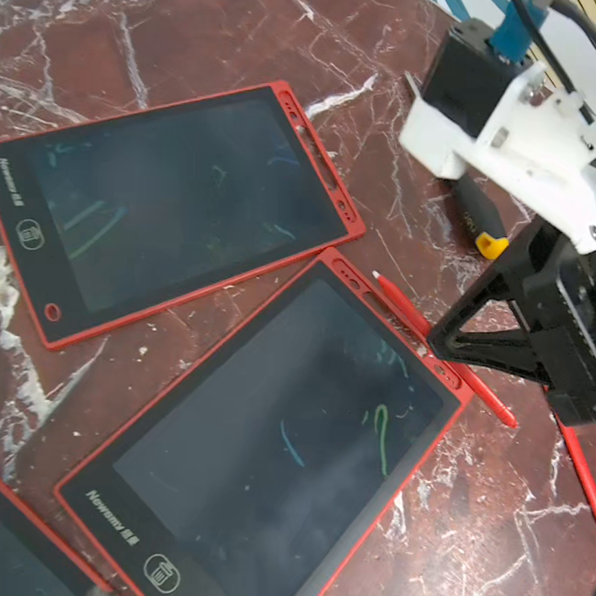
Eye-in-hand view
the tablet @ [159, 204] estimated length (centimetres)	22.5
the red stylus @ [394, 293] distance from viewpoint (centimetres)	34.2
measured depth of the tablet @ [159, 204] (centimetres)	32.0
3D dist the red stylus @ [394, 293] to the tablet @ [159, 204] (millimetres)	174
